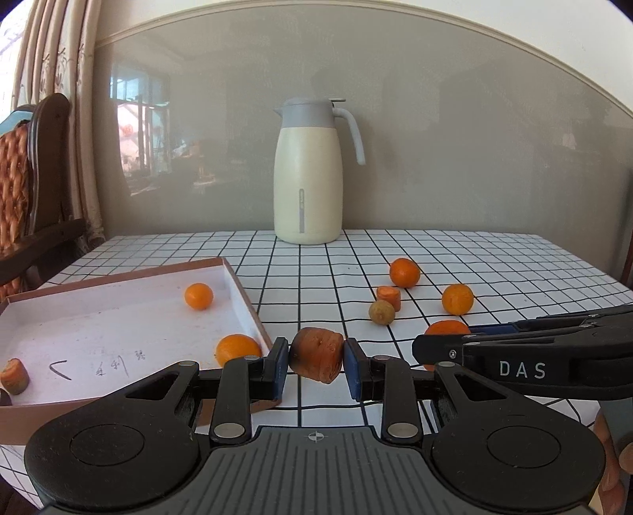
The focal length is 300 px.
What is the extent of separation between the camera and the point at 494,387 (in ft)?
0.241

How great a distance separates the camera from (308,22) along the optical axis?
48.4 cm

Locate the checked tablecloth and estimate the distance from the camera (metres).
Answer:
(514, 254), 0.523 metres

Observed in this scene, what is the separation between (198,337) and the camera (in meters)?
0.278

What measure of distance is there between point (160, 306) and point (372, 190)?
0.502 meters

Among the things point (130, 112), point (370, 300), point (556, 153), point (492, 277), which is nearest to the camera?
point (370, 300)

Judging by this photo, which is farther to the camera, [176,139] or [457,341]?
[176,139]

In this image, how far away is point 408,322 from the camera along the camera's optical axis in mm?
313

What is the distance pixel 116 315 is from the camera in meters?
0.298

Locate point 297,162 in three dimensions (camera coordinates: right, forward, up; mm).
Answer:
(-33, 490, 194)

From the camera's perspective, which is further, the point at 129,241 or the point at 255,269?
the point at 129,241

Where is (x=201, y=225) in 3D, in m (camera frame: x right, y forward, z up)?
(-0.272, 0.656, 0.116)

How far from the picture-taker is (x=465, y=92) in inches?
21.69

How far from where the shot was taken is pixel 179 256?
0.492 m

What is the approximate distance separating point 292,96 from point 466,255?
484 millimetres

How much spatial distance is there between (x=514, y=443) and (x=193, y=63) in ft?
2.518

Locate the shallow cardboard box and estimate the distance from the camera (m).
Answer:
(237,285), 0.290 m

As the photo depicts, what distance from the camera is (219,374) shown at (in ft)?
0.305

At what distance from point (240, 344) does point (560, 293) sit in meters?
0.474
